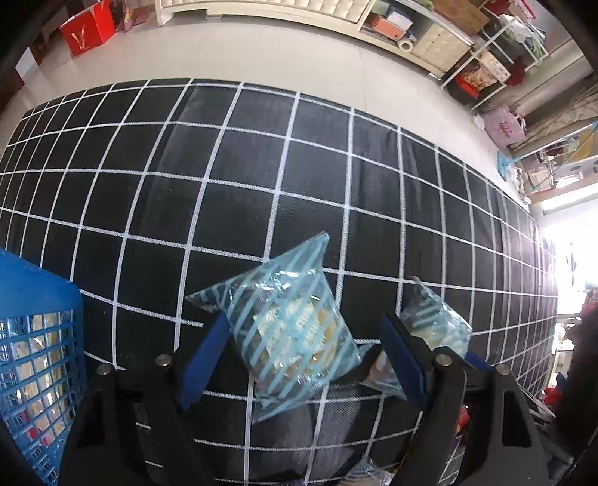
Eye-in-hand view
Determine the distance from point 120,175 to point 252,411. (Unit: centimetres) about 19.4 centimetres
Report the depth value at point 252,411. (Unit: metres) about 0.125 metres
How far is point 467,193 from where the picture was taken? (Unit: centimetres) about 20.3 centimetres
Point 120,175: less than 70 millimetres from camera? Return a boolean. false
